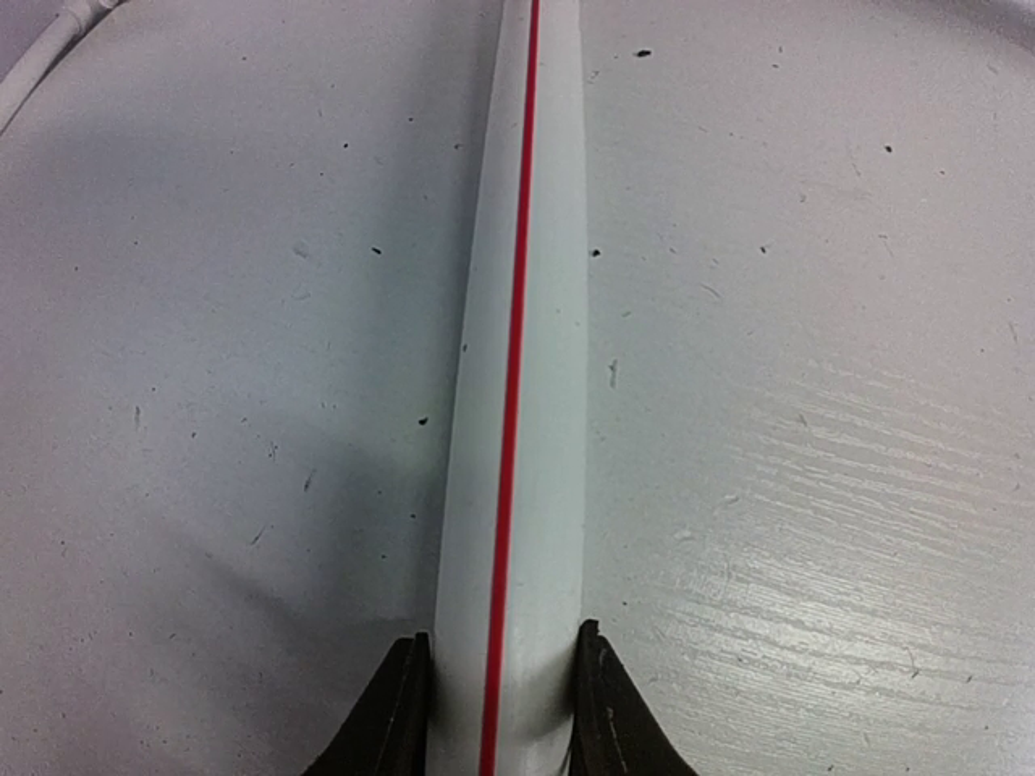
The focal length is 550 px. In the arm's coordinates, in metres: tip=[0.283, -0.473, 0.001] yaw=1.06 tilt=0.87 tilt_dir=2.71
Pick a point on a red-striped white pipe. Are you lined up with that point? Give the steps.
Red-striped white pipe: pixel (508, 610)
Where the gripper would land if lowered vertically: (505, 656)
Error right in the image ≈ 0.002 m
Error up in the image ≈ 0.009 m
Image right, in the arm's axes = (cos(yaw), sin(yaw)) = (cos(1.06), sin(1.06)) = (0.489, 0.872)
Image up, in the arm's axes = (-sin(yaw), cos(yaw)) = (-0.872, 0.489)
Move = error right × image right + error up × image up = 0.002 × (0.489, 0.872) + 0.009 × (-0.872, 0.489) = (-0.007, 0.006) m
Goal = tip + move = (0.283, -0.473) + (-0.007, 0.006) = (0.276, -0.467) m
Length of the move = √((-0.007)² + 0.006²) = 0.009 m
Lined up (within 0.02 m)? 0.009 < 0.02, so yes
